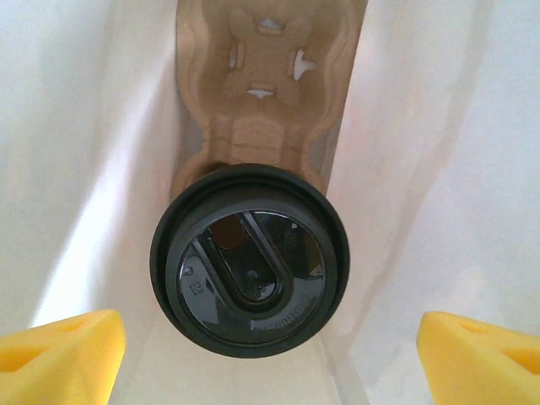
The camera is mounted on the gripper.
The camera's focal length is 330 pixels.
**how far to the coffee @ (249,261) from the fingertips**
4.6 centimeters

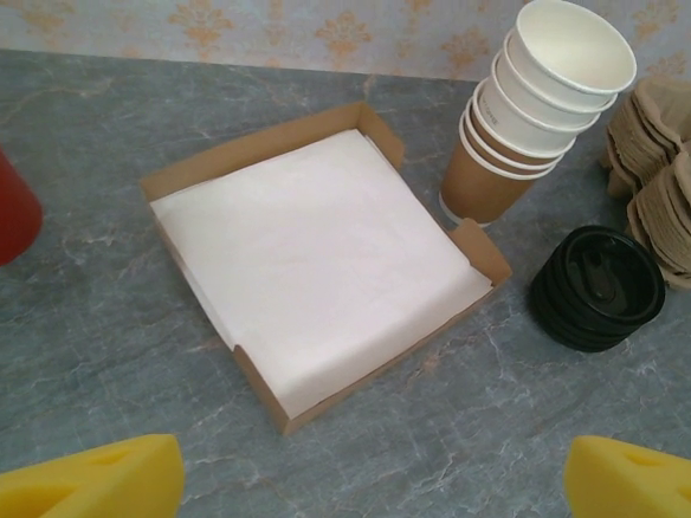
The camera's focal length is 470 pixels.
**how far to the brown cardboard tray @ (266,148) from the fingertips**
34.7 centimeters

